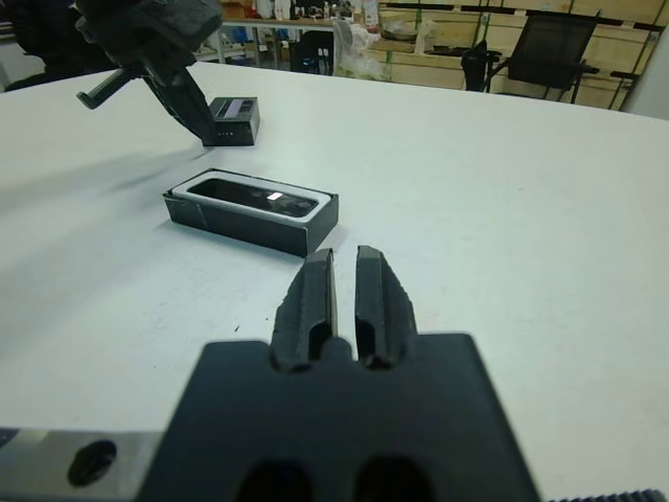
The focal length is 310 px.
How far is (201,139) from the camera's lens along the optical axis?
0.324 m

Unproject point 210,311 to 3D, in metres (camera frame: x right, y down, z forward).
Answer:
(-0.067, 0.021, 0.155)

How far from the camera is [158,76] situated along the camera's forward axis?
0.826 feet

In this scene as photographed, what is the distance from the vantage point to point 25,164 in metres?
0.288

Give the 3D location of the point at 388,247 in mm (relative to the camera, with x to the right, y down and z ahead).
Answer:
(28, -14, 202)

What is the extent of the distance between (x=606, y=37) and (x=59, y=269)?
277.6cm

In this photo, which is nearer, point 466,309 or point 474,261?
point 466,309

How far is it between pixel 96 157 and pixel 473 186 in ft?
1.187

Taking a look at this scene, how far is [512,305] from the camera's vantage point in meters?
0.163

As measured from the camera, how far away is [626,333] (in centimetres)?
15.0

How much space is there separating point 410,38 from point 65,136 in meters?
2.801

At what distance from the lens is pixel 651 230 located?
224 millimetres

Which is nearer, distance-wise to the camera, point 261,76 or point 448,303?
point 448,303

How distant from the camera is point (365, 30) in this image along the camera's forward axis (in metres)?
2.331

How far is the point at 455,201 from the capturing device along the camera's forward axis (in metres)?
0.252

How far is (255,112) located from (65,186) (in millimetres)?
203

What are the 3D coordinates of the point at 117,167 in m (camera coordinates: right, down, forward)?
(-0.211, -0.093, 0.285)

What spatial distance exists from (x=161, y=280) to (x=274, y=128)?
28.5cm

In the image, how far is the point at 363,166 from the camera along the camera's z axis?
303mm

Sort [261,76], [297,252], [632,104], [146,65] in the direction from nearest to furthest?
[297,252], [146,65], [261,76], [632,104]

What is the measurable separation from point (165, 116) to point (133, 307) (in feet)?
1.215

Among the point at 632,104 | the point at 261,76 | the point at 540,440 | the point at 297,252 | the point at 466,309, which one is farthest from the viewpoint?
the point at 632,104

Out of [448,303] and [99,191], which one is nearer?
[448,303]
